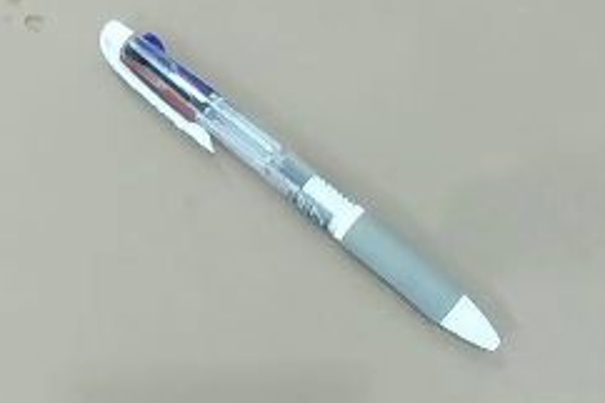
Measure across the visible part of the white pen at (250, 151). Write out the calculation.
Real size ≈ 14.1 cm
Edges: (103, 29), (490, 349)
Apparent size = √((490 − 103)² + (349 − 29)²) = 502 px
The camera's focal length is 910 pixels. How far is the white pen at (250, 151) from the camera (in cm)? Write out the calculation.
Depth = focal length × real size / apparent size = 910 × 14.1 / 502 = 25.6 cm
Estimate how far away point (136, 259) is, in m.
0.26
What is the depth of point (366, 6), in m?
0.25
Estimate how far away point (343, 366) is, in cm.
24.4
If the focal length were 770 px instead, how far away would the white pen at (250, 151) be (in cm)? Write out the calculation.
Depth = focal length × real size / apparent size = 770 × 14.1 / 502 = 21.6 cm
